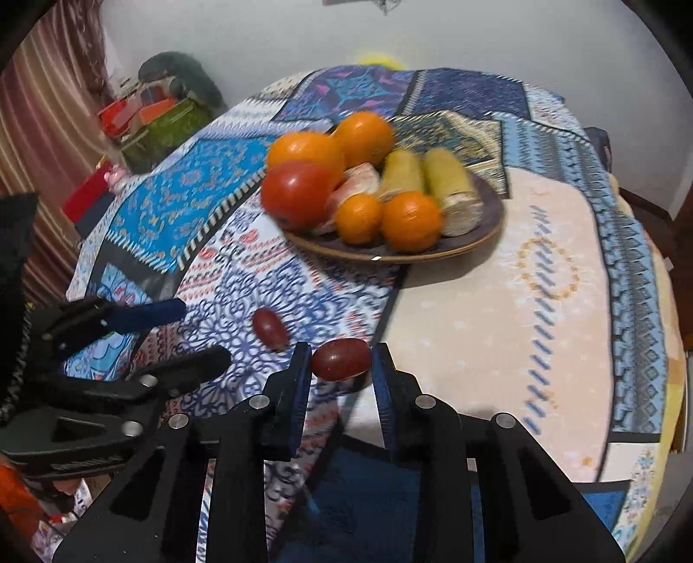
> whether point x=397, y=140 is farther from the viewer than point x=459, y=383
Yes
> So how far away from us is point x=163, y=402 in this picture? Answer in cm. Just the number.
8.7
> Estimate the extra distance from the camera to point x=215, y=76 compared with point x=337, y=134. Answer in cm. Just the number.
78.7
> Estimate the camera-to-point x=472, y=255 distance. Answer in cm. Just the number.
16.8
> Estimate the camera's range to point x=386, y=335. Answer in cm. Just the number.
14.8
